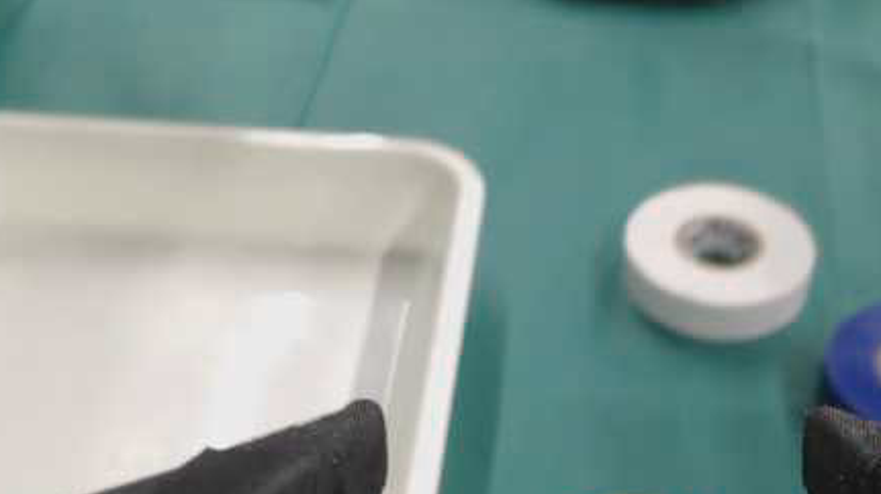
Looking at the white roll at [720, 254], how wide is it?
About 7 cm.
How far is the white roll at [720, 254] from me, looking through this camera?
About 53 cm.
